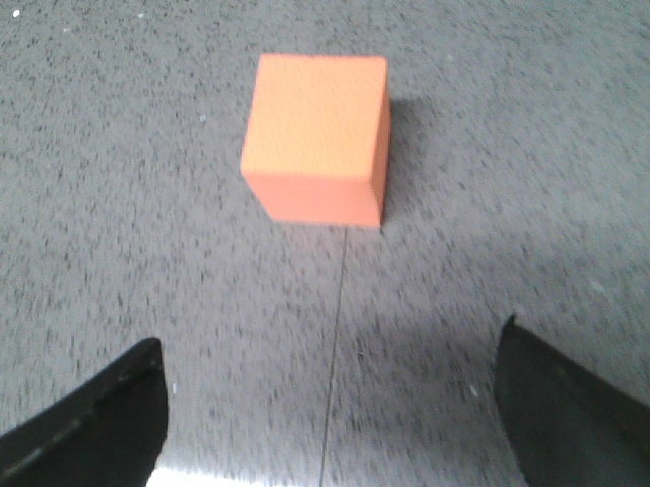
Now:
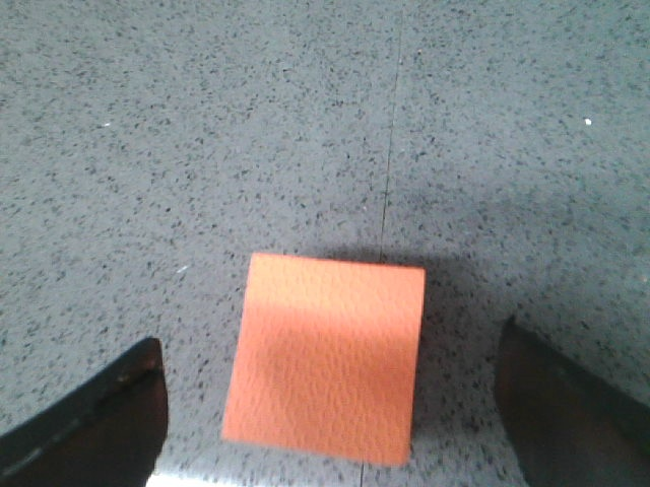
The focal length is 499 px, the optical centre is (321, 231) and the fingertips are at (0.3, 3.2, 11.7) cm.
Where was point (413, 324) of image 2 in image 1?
[378, 93]
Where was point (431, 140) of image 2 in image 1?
[401, 16]
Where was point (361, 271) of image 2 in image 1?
[340, 62]
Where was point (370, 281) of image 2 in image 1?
[347, 68]
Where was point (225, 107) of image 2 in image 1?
out of view
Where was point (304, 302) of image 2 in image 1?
[298, 84]
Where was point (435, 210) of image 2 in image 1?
[403, 66]
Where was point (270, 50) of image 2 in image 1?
out of view
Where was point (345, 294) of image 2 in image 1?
[329, 77]
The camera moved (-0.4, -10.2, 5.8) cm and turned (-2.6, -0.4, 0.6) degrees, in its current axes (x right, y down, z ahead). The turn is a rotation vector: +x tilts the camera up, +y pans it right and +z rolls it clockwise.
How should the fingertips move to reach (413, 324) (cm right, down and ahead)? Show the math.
Match in image 1: (378, 93)
Lens distortion: small
Without the rotation = (378, 93) rotated by (2.6, 0.4, -0.6) degrees = (381, 68)
Shift in y = 68 - 324 = -256 px
Pixels from centre = 68 - 231 = -163 px
Depth = (focal length * move down - pixels from centre * move ahead) / shift = (499 * (-10.2) - (-163) * 5.8) / (-256) = (-5089.8 - (-945.4)) / (-256) = -4144.4 / (-256) = 16.2 cm
Right of the camera = (x - centre x) * depth / focal length = (413 - 321) * 16.2 / 499 = 3.0 cm
Down from the camera = (y - centre y) * depth / focal length = (324 - 231) * 16.2 / 499 = 3.0 cm
From the fingertips = (right, down, depth) - fingertips = (3.0, 3.0, 16.2) - (0.3, 3.2, 11.7) = (2.7, -0.2, 4.5) cm
Would closing now pinch that exact spot? no
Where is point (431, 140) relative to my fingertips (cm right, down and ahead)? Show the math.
Match in image 1: (401, 16)
Lens distortion: small
Without the rotation = (401, 16) rotated by (2.6, 0.4, -0.6) degrees = (404, -13)
Shift in y = -13 - 140 = -153 px
Pixels from centre = -13 - 231 = -244 px
Depth = (focal length * move down - pixels from centre * move ahead) / shift = (499 * (-10.2) - (-244) * 5.8) / (-153) = (-5089.8 - (-1415.2)) / (-153) = -3674.6 / (-153) = 24.0 cm
Right of the camera = (x - centre x) * depth / focal length = (431 - 321) * 24.0 / 499 = 5.3 cm
Down from the camera = (y - centre y) * depth / focal length = (140 - 231) * 24.0 / 499 = -4.4 cm
From the fingertips = (right, down, depth) - fingertips = (5.3, -4.4, 24.0) - (0.3, 3.2, 11.7) = (5.0, -7.6, 12.3) cm
Would closing now pinch that exact spot? no
